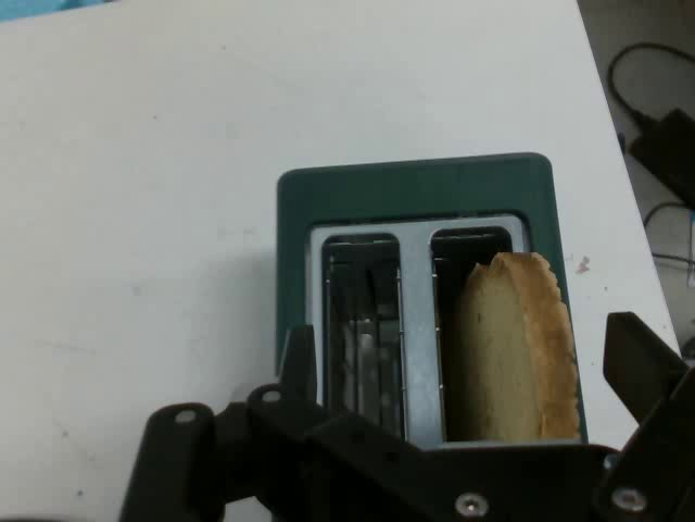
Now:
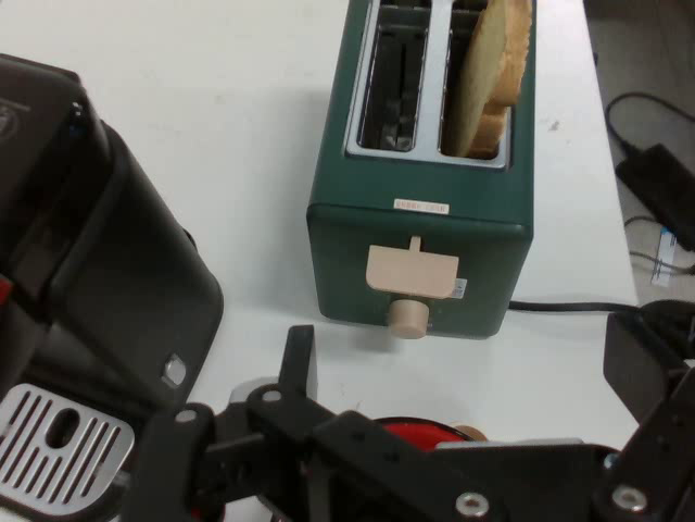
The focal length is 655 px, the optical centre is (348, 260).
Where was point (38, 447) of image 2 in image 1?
out of view
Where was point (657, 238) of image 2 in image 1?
[687, 227]
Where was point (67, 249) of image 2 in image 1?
out of view
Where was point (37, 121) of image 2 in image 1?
out of view
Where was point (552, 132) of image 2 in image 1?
[582, 273]
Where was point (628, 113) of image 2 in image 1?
[632, 71]
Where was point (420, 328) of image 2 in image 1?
out of view
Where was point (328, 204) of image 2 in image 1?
out of view
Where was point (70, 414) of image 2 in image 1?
out of view
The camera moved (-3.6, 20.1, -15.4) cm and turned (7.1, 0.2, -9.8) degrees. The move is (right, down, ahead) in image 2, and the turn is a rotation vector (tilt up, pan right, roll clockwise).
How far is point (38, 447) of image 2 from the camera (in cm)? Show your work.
In image 1: out of view, so can't triangulate
Estimated depth ≈ 43.8 cm
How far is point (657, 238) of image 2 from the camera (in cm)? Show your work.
In image 1: (687, 227)
Lens distortion: small
Corrected for the turn = (687, 227) rotated by (-7.1, -0.2, 9.8) degrees = (680, 366)
Parallax in y = 366 - 238 = 128 px
Pixels from centre = 366 - 260 = 106 px
Depth = (focal length · move down - pixels from centre · move ahead) / parallax = (655 · 20.1 - 106 · (-15.4)) / 128 = (13165.5 - (-1632.4)) / 128 = 14797.9 / 128 = 115.6 cm
